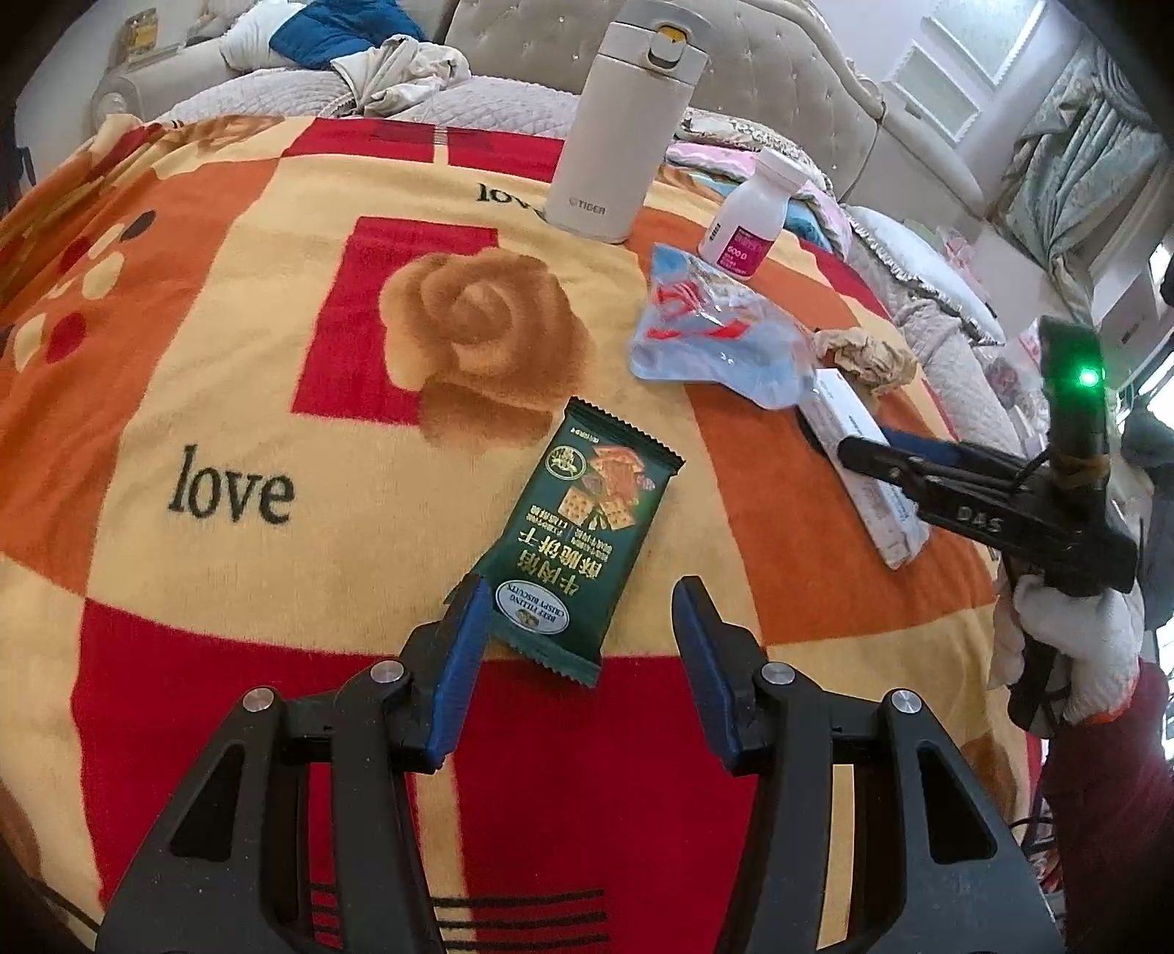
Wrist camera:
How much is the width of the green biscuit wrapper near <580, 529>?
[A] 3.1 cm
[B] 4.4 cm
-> B
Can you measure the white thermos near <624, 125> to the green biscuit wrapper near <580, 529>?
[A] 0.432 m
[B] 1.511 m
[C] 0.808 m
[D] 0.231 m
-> D
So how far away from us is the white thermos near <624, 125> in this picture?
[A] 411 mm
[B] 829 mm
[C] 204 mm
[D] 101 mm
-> C
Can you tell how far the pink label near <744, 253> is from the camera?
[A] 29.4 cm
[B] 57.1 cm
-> A
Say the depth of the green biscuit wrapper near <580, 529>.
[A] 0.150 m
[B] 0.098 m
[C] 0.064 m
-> A
